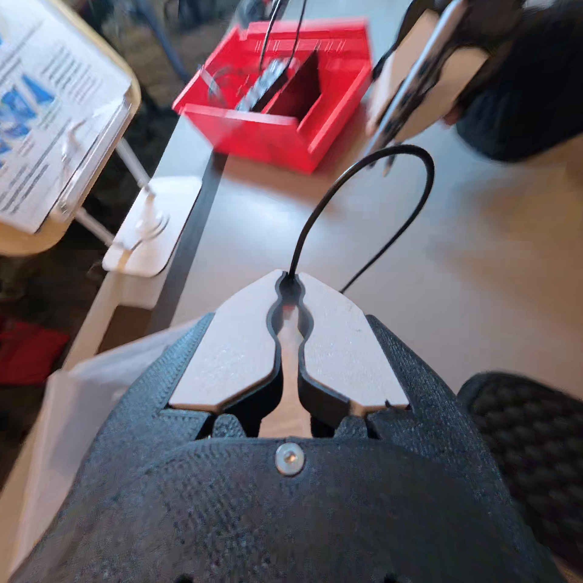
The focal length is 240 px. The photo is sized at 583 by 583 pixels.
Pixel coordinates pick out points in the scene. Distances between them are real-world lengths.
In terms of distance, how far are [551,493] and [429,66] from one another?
0.357m

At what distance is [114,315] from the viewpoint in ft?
1.466

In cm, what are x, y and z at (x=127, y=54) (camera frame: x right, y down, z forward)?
(-189.6, -273.0, 282.1)

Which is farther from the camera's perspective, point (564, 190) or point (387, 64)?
point (564, 190)

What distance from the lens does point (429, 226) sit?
339 mm

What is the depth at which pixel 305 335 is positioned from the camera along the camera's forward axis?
10.4cm

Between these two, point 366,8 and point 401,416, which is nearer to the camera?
point 401,416

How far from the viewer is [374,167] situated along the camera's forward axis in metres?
0.402

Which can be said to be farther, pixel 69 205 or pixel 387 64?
pixel 69 205

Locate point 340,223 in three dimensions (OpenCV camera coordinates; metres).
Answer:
(0.076, -0.106, 0.382)

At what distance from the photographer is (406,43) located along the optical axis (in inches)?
8.30

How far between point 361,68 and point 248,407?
56.1 centimetres

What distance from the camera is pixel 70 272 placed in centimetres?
168.2

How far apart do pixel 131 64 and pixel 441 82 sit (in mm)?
3894

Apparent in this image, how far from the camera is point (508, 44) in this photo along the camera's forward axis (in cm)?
20.8

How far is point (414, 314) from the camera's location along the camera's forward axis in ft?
0.998

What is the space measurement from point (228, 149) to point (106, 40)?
83.61 inches

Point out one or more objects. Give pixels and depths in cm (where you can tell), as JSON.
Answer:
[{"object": "red bin", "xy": [268, 135], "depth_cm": 39.3}, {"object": "thin black USB cable", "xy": [431, 175]}]
